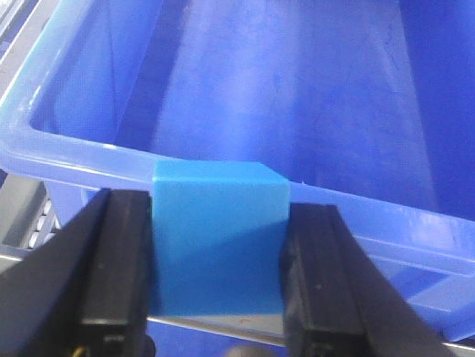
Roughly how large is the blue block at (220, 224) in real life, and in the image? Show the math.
Actual size ≈ 3.7 cm
Endpoints: (219, 313), (221, 162)
Size in the image = √((221 - 219)² + (313 - 162)²) = 151 px
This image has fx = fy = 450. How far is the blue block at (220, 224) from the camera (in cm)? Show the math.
Distance from the camera = focal length · actual size / size in the image = 450 · 3.7 / 151 = 11.0 cm
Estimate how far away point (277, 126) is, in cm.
45.4
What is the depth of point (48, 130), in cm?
23.7
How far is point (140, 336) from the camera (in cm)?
8.6
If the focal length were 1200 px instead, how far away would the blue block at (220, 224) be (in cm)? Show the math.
Distance from the camera = focal length · actual size / size in the image = 1200 · 3.7 / 151 = 29.4 cm
